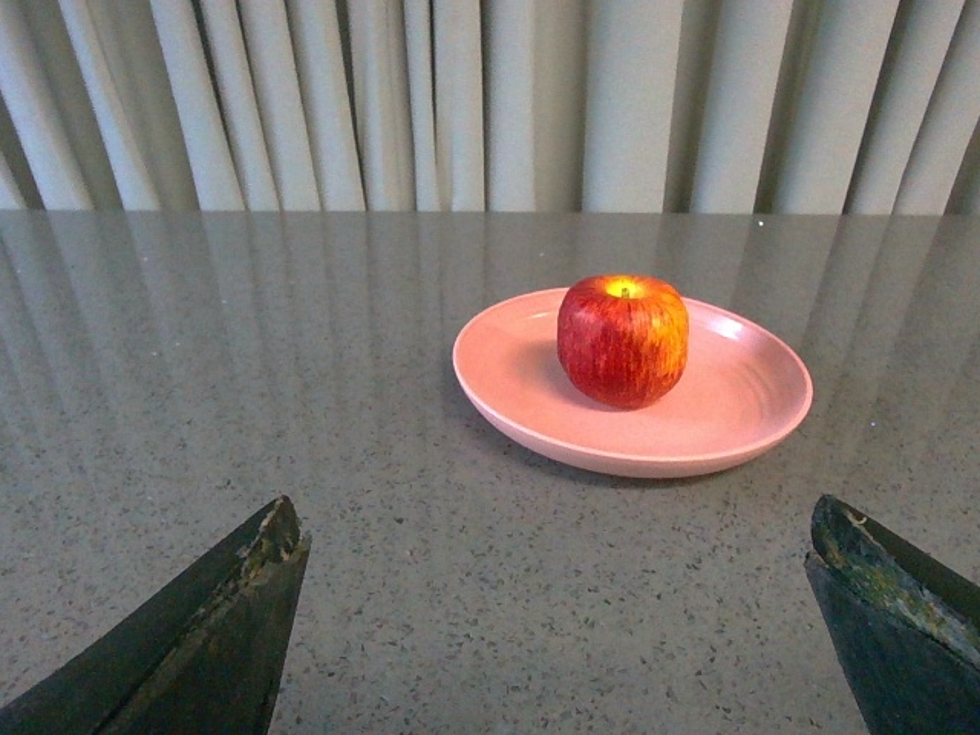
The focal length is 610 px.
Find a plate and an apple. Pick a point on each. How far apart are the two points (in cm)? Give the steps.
Plate: at (743, 394), depth ≈ 33.9 cm
Apple: at (623, 328), depth ≈ 29.5 cm
Offset in the image plane ≈ 8.3 cm
Depth offset = 33.9 - 29.5 = 4.4 cm
Total distance = sqrt(offset in the image plane^2 + depth offset^2) = sqrt(8.3^2 + 4.4^2) = 9.4 cm
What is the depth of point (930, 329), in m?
0.44
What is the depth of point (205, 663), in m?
0.07
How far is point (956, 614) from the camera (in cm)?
7.1
